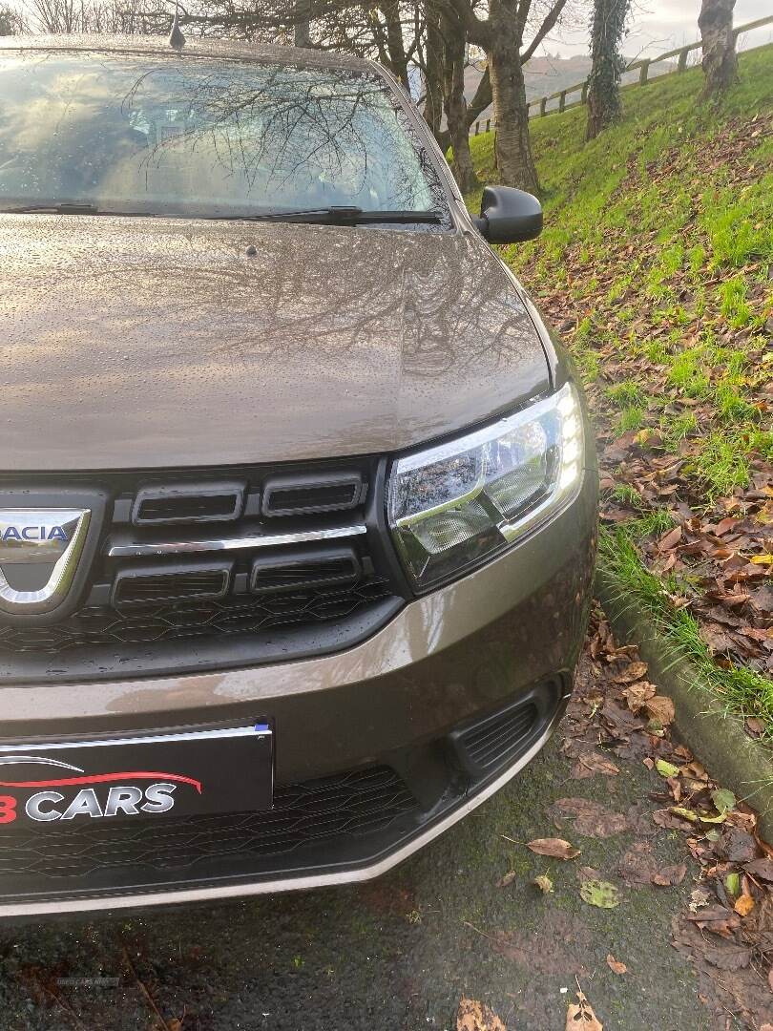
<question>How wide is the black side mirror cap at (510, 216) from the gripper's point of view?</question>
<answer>0.19 meters.</answer>
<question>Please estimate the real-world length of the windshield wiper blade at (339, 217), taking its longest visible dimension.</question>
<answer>0.56 meters.</answer>
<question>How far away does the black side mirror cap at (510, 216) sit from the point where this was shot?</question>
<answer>3.25 meters.</answer>
